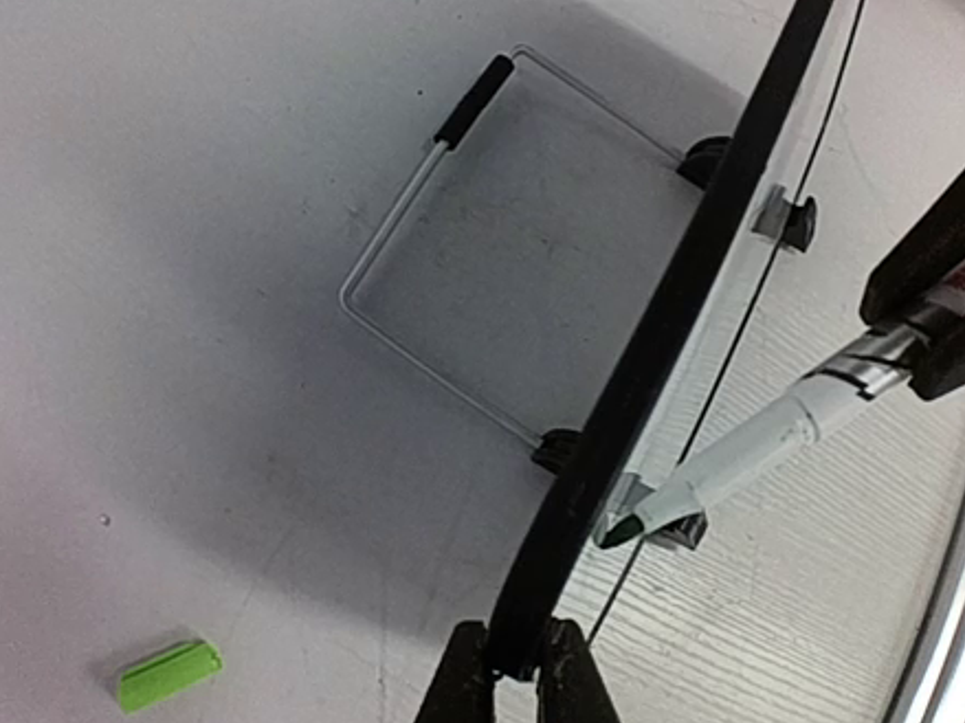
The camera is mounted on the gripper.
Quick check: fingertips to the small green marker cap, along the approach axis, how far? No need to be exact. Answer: 0.07 metres
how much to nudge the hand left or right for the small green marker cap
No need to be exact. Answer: Left by 0.13 metres
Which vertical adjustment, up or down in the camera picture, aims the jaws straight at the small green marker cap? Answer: Down
